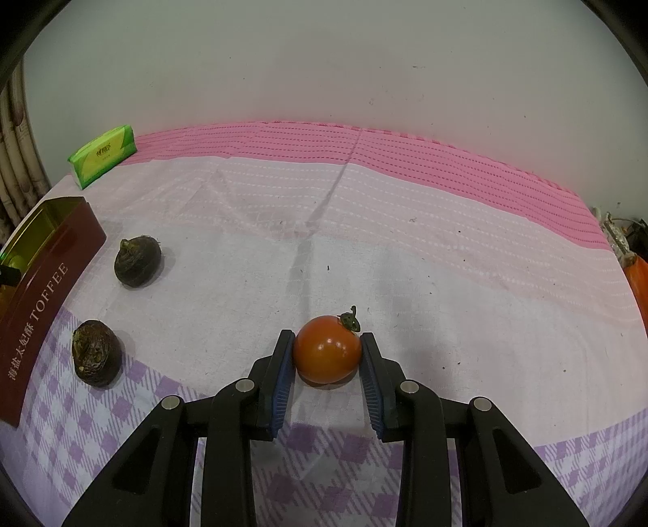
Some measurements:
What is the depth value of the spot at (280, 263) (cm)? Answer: Its depth is about 16.3 centimetres.
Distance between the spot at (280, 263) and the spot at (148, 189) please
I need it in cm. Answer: Approximately 21.6 centimetres.
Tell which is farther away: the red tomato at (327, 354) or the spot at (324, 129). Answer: Looks like the spot at (324, 129).
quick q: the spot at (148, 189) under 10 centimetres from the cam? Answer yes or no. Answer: No.
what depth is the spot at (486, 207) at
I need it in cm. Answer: Around 22.9 centimetres.
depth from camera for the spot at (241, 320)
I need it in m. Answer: Maybe 0.136 metres.
